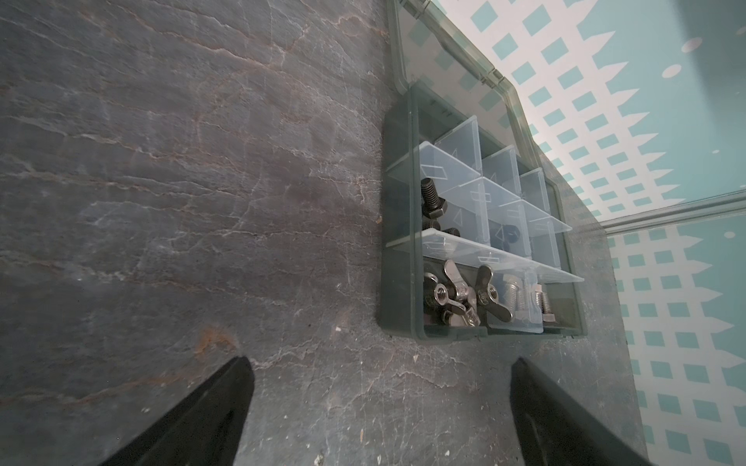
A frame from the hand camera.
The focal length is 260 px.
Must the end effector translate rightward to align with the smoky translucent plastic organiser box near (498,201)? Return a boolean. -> True
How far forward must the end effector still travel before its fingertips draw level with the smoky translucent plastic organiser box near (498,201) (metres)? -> 0.195
